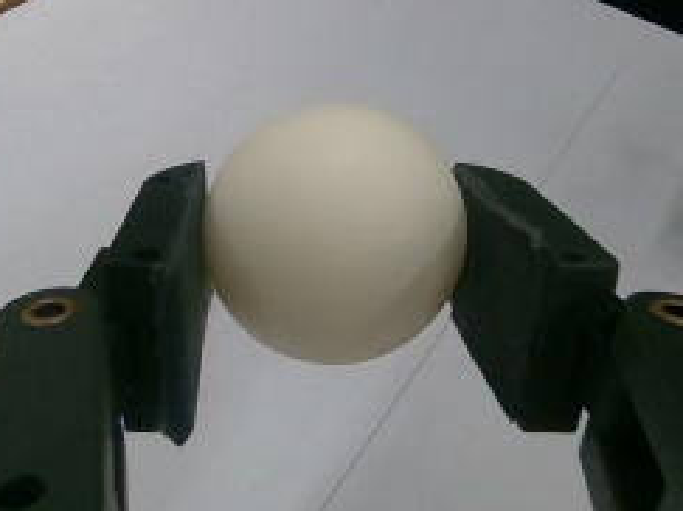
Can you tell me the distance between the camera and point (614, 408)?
78 millimetres

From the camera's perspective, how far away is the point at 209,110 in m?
0.31

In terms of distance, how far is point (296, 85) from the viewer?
1.101 feet

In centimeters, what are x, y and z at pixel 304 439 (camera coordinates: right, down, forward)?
(-1.3, 6.6, 21.7)

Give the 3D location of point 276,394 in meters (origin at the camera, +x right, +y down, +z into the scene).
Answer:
(-0.024, 0.052, 0.225)

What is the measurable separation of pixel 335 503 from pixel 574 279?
152 mm

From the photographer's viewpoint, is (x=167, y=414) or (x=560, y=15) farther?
(x=560, y=15)

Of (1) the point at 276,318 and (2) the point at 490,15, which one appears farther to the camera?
(2) the point at 490,15

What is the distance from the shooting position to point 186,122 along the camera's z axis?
0.30 m

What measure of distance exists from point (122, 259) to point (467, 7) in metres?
0.39

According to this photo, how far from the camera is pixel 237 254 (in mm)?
95

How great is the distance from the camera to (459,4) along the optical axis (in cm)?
41.6

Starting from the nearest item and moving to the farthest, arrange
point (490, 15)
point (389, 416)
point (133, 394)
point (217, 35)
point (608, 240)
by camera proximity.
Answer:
1. point (133, 394)
2. point (389, 416)
3. point (608, 240)
4. point (217, 35)
5. point (490, 15)

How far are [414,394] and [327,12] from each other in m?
0.26

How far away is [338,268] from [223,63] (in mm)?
277

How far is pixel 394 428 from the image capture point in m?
0.23

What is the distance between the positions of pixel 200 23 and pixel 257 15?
0.118ft

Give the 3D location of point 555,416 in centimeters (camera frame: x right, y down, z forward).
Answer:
(3.0, 2.3, 9.0)

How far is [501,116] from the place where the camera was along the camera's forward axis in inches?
13.72

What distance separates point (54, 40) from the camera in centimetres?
33.0

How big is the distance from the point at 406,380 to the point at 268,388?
0.05m

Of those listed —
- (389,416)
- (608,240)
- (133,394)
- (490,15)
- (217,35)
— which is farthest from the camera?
(490,15)

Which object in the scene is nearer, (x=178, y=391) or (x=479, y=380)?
(x=178, y=391)
